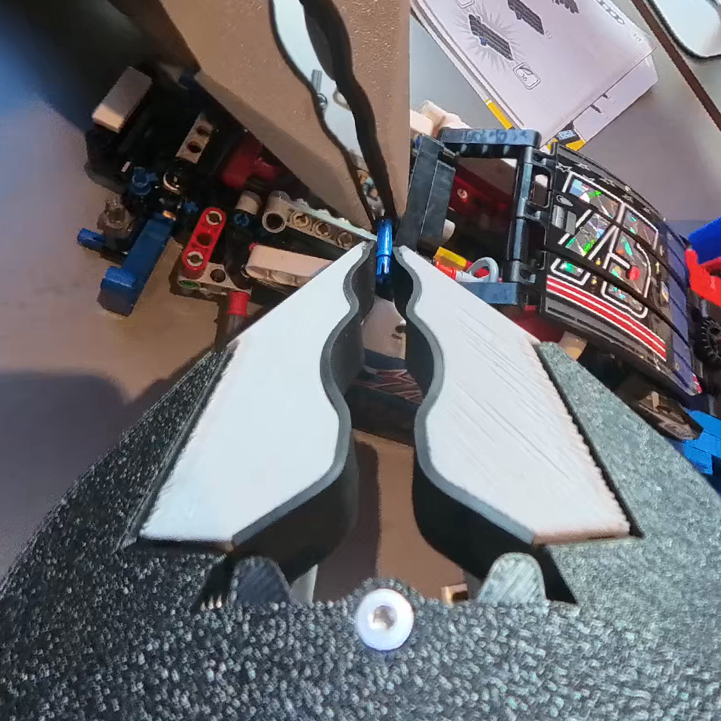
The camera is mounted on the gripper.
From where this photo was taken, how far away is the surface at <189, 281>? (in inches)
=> 6.3 inches
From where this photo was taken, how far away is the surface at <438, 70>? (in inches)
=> 10.0 inches
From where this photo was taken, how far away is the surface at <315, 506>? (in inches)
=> 2.8 inches
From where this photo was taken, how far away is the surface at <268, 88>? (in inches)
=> 4.9 inches
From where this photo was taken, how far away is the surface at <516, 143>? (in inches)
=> 6.5 inches
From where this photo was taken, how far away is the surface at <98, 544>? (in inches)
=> 2.7 inches
